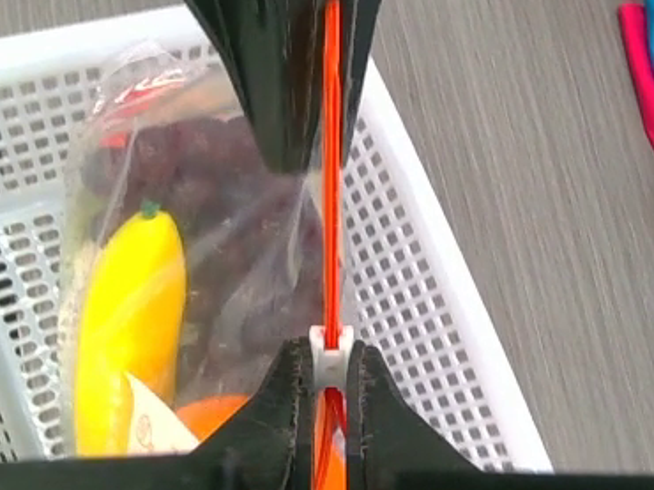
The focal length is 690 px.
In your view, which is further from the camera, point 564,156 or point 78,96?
point 564,156

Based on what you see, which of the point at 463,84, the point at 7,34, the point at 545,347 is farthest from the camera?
the point at 463,84

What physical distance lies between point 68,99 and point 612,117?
16.51 inches

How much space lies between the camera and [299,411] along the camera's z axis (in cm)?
10.3

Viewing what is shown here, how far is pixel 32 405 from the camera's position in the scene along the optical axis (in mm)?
368

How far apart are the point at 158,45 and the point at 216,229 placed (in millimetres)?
135

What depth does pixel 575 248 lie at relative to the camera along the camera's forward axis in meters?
0.51

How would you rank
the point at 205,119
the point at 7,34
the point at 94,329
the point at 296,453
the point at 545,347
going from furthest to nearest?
the point at 545,347 → the point at 7,34 → the point at 205,119 → the point at 94,329 → the point at 296,453

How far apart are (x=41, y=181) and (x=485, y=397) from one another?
267 mm

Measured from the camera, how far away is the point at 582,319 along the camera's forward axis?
49.9cm

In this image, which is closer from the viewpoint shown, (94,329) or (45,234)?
(94,329)

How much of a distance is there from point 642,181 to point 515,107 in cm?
12.5

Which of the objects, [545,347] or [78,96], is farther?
[545,347]

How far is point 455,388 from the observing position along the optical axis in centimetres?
36.7

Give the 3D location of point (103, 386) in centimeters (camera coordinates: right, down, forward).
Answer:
(-7.6, 4.8, 23.5)

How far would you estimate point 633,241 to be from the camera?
533 mm

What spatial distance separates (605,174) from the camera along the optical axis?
1.779 feet

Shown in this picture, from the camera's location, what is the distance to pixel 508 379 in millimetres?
344

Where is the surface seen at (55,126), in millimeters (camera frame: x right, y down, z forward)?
(-138, -60, 359)

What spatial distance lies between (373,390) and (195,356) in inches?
5.87

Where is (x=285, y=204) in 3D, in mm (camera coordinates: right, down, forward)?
(-15, -14, 251)

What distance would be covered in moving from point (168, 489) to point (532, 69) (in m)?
0.56

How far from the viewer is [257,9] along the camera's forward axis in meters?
0.14
